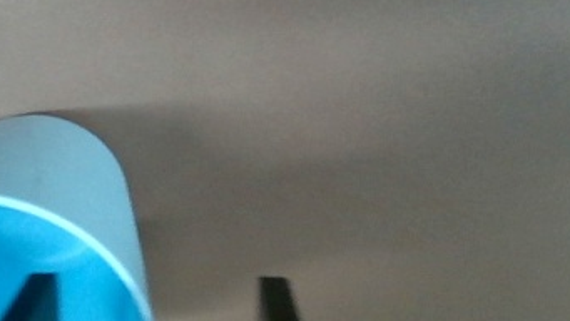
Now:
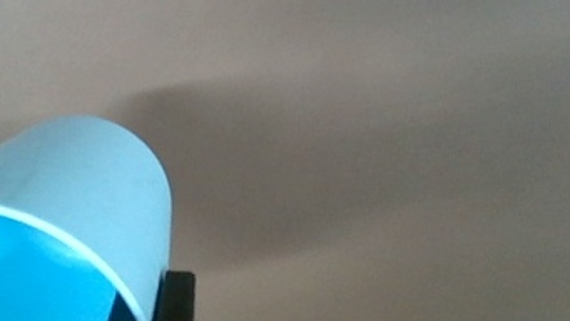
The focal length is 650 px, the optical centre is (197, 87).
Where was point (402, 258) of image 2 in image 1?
[470, 262]
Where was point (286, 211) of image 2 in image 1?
[331, 199]
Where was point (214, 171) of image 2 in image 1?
[243, 144]
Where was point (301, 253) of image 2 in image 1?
[346, 252]
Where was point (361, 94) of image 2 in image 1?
[441, 52]
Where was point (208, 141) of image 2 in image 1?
[237, 104]
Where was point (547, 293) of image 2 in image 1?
out of view
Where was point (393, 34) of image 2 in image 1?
out of view
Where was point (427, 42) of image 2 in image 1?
out of view
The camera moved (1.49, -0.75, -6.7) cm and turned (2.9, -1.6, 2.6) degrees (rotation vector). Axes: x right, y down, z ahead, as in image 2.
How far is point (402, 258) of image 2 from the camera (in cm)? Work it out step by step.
Match in image 1: (470, 262)
Lens distortion: small
Corrected for the turn = (470, 262) rotated by (-2.9, 1.6, -2.6) degrees = (505, 287)
Disparity in x = 505 - 402 = 103 px
Pixels from centre = 505 - 197 = 308 px
Depth = (focal length × move right - pixels from centre × move ahead) / disparity = (650 × 1.49 - 308 × (-6.7)) / 103 = (968.5 - (-2063.6)) / 103 = 3032.1 / 103 = 29.4 cm
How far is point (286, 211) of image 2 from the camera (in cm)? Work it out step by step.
Match in image 1: (331, 199)
Lens distortion: small
Corrected for the turn = (331, 199) rotated by (-2.9, 1.6, -2.6) degrees = (357, 227)
Disparity in x = 357 - 286 = 71 px
Pixels from centre = 357 - 197 = 160 px
Depth = (focal length × move right - pixels from centre × move ahead) / disparity = (650 × 1.49 - 160 × (-6.7)) / 71 = (968.5 - (-1072)) / 71 = 2040.5 / 71 = 28.7 cm
